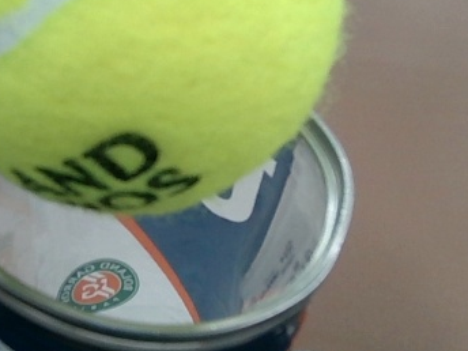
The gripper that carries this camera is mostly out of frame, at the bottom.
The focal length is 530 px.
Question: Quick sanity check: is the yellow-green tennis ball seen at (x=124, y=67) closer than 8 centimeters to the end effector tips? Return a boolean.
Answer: False

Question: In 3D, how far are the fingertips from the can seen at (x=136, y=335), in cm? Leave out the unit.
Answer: 9.1

